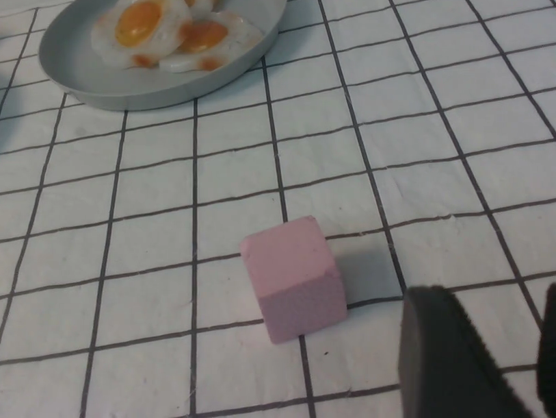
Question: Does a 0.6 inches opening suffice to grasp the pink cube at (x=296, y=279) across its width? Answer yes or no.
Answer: No.

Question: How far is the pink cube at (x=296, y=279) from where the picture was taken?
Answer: About 24.5 centimetres.

